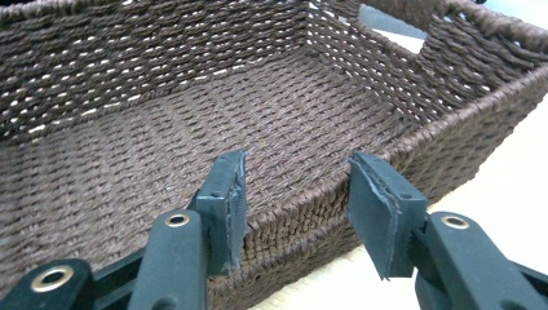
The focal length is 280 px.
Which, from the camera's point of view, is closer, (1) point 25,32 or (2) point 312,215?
(2) point 312,215

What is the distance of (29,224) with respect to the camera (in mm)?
222

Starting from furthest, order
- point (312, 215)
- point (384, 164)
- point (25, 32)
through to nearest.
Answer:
point (25, 32)
point (312, 215)
point (384, 164)

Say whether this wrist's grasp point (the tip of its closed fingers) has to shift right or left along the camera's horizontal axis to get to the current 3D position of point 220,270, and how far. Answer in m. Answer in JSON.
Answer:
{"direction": "left", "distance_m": 0.023}

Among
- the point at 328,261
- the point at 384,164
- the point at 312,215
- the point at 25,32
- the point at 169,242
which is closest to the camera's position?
the point at 169,242

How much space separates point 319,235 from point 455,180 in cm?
14.2

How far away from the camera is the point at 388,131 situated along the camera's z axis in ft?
0.930

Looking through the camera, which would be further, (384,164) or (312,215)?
(312,215)

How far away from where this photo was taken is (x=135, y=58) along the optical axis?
292mm

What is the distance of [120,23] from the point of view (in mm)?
268

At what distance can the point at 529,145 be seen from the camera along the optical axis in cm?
26.9

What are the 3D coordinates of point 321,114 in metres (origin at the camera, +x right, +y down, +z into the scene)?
(0.051, -0.043, 0.302)

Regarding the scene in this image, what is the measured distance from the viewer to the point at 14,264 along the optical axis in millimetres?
201

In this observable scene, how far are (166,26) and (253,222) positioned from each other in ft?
0.890

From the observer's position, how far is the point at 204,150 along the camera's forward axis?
0.894ft

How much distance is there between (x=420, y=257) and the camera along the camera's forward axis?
2.75 inches

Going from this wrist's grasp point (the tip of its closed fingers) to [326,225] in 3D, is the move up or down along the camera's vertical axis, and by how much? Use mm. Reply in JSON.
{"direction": "down", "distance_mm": 28}

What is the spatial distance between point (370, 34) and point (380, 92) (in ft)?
0.208

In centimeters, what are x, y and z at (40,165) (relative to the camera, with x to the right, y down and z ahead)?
(-21.7, 1.1, 26.0)

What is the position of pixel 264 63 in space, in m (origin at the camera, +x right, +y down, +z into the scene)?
(-0.012, -0.117, 0.363)

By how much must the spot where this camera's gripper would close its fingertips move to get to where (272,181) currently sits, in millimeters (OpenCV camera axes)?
(-10, 17, 136)

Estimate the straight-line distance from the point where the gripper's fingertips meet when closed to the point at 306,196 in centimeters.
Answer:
1.4

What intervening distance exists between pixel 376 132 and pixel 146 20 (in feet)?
0.840

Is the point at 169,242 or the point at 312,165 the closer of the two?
the point at 169,242

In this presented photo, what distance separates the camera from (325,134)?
11.14 inches

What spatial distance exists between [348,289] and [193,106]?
0.236 meters

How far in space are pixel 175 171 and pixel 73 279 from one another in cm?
21.0
